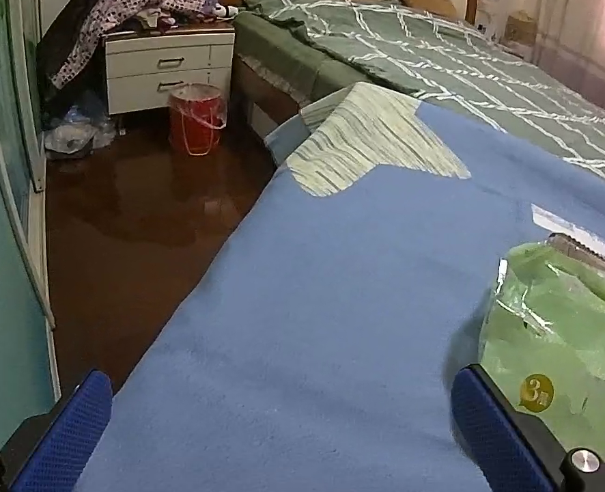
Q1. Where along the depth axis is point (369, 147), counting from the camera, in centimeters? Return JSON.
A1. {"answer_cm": 31.6}

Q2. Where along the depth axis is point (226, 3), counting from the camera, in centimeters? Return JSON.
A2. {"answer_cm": 185.0}

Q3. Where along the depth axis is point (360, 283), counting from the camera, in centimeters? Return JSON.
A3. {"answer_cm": 20.6}

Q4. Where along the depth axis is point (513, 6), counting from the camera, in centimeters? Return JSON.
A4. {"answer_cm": 279.0}

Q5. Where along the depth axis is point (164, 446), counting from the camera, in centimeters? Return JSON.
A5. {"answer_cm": 12.7}

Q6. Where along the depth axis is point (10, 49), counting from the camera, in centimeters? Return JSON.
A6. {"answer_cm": 98.5}

